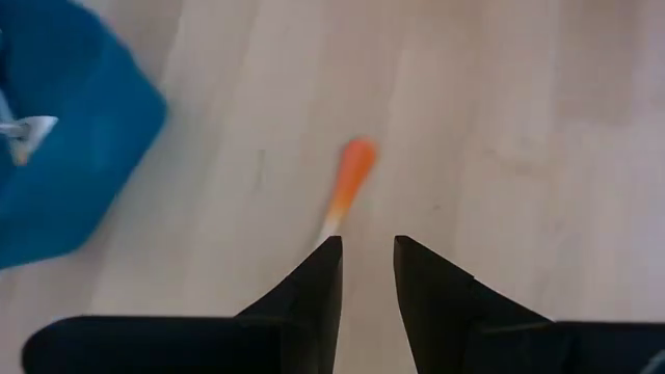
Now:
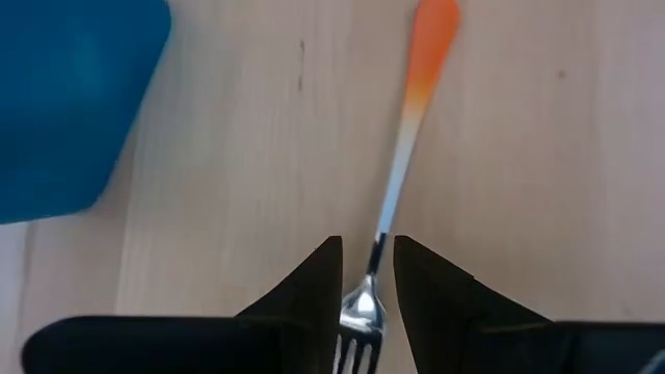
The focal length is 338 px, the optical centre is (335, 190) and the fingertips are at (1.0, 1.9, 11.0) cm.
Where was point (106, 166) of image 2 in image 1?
[94, 219]
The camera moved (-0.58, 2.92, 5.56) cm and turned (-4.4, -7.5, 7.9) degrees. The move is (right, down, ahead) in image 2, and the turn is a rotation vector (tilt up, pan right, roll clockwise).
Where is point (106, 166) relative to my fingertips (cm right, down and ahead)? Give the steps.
In image 1: (94, 219)
Lens distortion: small
Corrected for the turn = (94, 219) rotated by (4.4, 7.5, -7.9) degrees = (160, 219)
Parallax in x = 160 − 106 = 54 px
Pixels from centre = 160 − 335 = -175 px
Depth = (focal length × move right − pixels from centre × move ahead) / parallax = (338 × (-0.58) − (-175) × 5.56) / 54 = (-196.04 − (-973)) / 54 = 776.96 / 54 = 14.4 cm
Right of the camera = (x − centre x) × depth / focal length = (106 − 335) × 14.4 / 338 = -9.8 cm
Down from the camera = (y − centre y) × depth / focal length = (166 − 190) × 14.4 / 338 = -1.0 cm
Offset = (right, down, depth) − fingertips = (-9.8, -1.0, 14.4) − (1.0, 1.9, 11.0) = (-10.8, -2.9, 3.4) cm
Would the fingertips close on that exact spot? no
